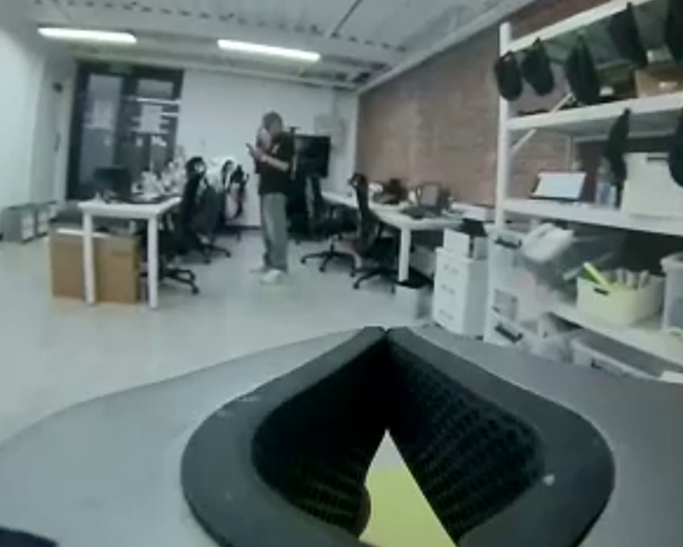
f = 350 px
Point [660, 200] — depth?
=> Looking through the camera, point [660, 200] is about 0.903 m away.
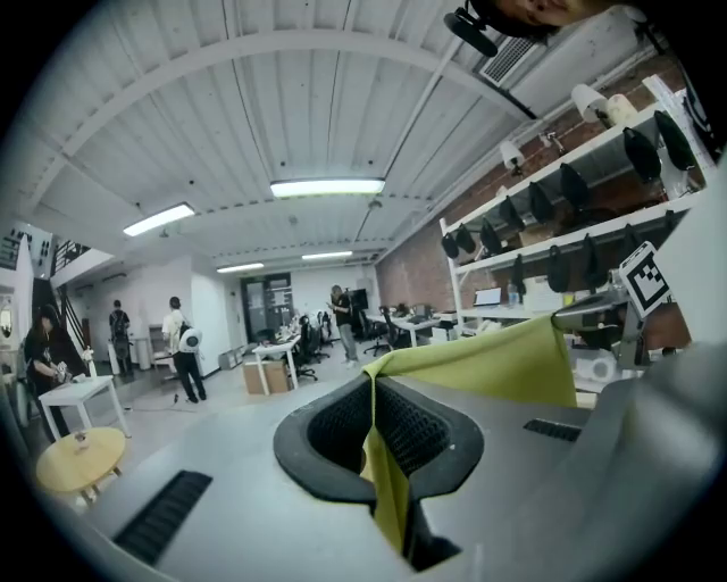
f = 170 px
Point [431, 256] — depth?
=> Looking through the camera, point [431, 256] is about 2.927 m away.
